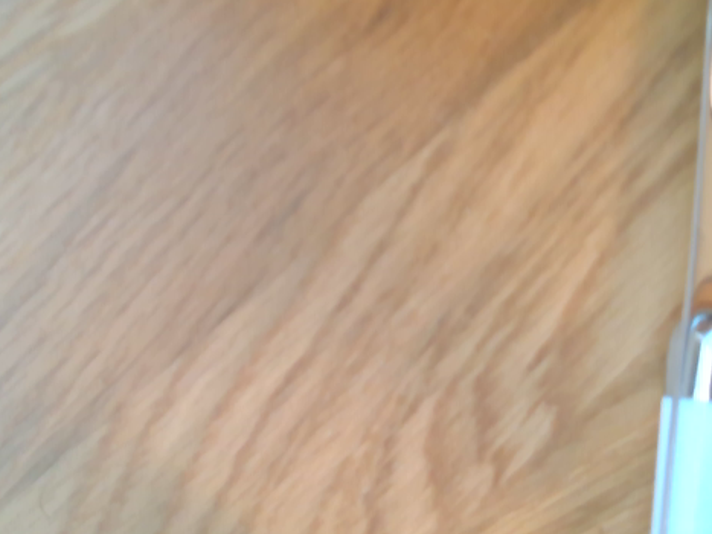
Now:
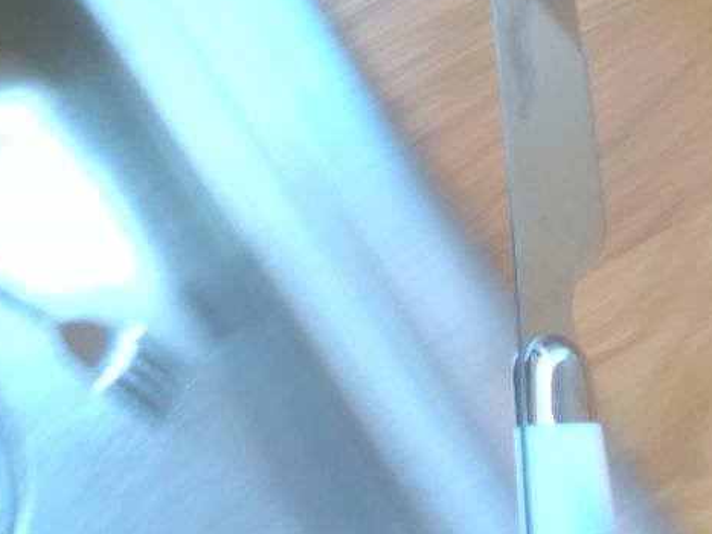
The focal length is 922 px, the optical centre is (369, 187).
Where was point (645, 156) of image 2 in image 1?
[53, 320]
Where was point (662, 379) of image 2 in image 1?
out of view
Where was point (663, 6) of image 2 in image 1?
[65, 85]
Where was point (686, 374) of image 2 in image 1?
out of view
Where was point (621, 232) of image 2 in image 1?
[22, 446]
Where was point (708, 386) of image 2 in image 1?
out of view
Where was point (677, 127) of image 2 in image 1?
[99, 266]
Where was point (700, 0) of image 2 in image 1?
[120, 67]
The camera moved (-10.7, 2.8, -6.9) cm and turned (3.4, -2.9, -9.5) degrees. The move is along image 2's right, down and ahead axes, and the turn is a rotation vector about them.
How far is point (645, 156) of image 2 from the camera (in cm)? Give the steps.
Match in image 1: (53, 320)
Lens distortion: small
Without the rotation = (53, 320) rotated by (-3.4, 2.9, 9.5) degrees = (80, 323)
Disparity in x = 80 - 645 = -565 px
Pixels from centre = 80 - 369 = -289 px
Depth = (focal length × move right - pixels from centre × move ahead) / disparity = (922 × (-10.7) - (-289) × (-6.9)) / (-565) = (-9865.4 - 1994.1) / (-565) = -11859.5 / (-565) = 21.0 cm
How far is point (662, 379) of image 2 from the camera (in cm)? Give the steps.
Match in image 1: out of view, so can't triangulate
Depth by eye ≈ 20.1 cm
